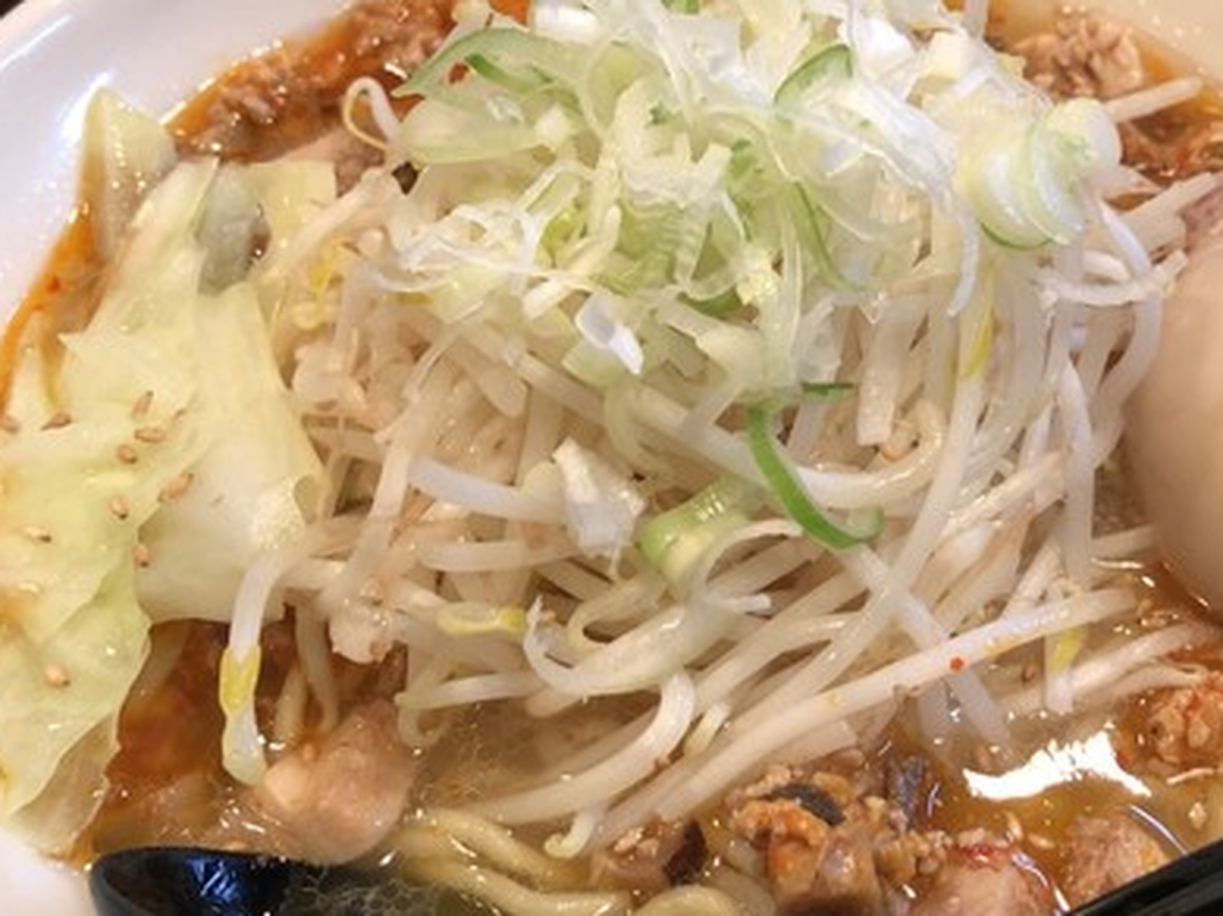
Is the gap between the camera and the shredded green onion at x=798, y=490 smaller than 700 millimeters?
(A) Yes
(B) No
(A) Yes
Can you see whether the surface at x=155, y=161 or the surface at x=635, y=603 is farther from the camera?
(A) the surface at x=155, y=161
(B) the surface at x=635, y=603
(A) the surface at x=155, y=161
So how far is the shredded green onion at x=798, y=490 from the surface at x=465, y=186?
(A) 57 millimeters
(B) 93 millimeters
(A) 57 millimeters
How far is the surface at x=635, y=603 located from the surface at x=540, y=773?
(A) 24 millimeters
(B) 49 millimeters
(A) 24 millimeters
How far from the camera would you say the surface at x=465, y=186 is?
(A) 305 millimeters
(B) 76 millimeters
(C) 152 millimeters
(A) 305 millimeters
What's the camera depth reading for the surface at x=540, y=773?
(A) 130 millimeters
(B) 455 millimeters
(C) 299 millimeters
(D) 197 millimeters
(C) 299 millimeters
